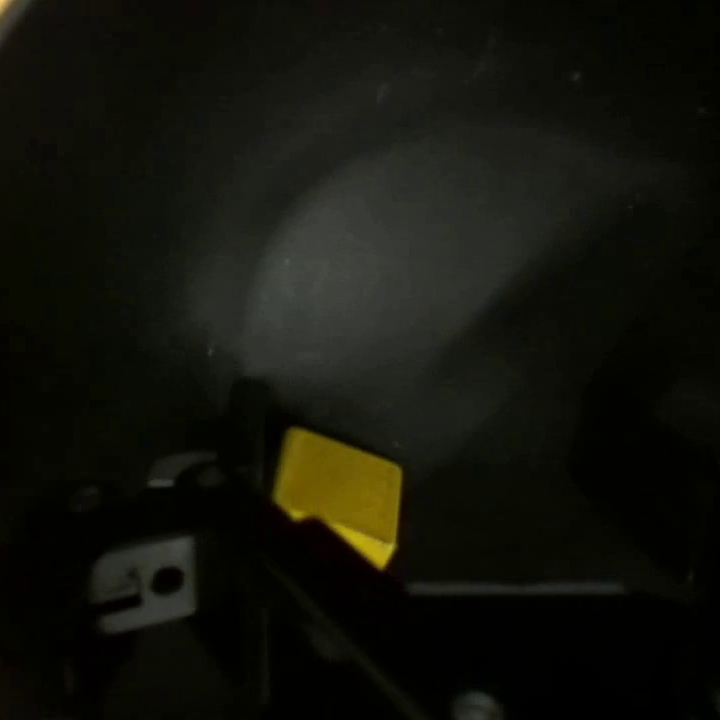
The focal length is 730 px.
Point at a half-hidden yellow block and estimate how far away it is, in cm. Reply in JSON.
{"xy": [339, 483], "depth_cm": 15.2}
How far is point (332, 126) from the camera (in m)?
0.139
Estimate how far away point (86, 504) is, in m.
0.109
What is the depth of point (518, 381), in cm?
15.8
